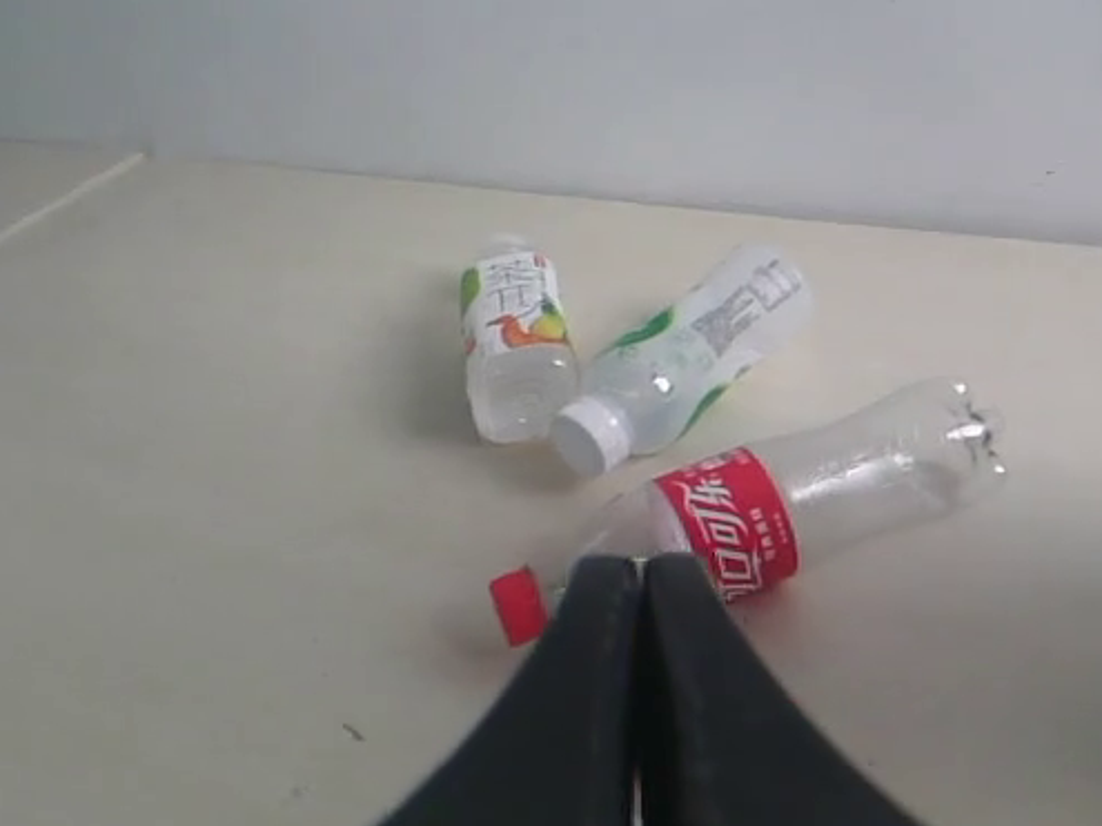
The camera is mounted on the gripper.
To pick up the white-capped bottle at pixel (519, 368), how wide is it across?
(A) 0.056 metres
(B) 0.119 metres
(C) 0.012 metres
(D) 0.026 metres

(A) 0.056 metres

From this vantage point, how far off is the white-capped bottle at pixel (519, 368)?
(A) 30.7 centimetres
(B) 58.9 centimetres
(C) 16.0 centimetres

(B) 58.9 centimetres

